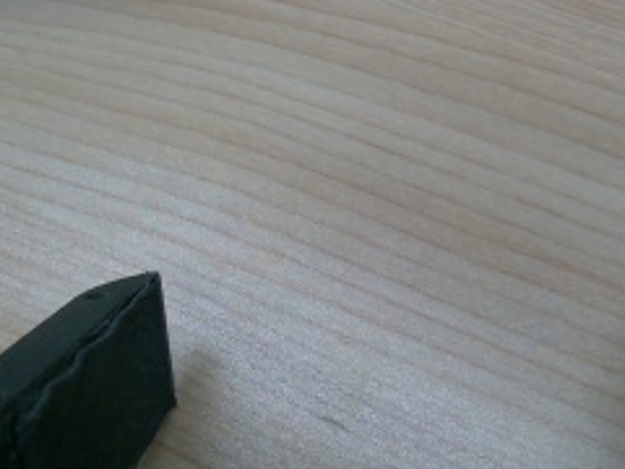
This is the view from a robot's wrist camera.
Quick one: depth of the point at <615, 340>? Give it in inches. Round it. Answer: 4 inches from the camera.
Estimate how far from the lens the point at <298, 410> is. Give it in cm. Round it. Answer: I'd say 10 centimeters.
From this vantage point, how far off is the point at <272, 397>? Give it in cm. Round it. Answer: Depth: 10 centimeters.
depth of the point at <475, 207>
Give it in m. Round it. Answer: Depth: 0.11 meters.
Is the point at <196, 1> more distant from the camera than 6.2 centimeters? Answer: Yep
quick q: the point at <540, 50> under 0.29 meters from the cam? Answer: Yep
